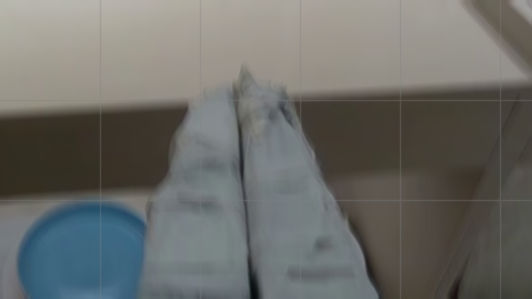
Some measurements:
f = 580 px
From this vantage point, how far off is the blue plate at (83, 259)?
31.4 inches.
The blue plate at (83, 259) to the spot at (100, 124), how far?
17.4 inches.
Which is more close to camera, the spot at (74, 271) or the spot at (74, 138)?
The spot at (74, 138).
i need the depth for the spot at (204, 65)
18.0 inches.
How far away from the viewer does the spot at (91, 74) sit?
17.1 inches.
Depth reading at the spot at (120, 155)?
17.4 inches.
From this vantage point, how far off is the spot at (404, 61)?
19.1 inches.
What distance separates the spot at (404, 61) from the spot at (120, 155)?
9.6 inches.
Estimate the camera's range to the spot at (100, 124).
16.4 inches.
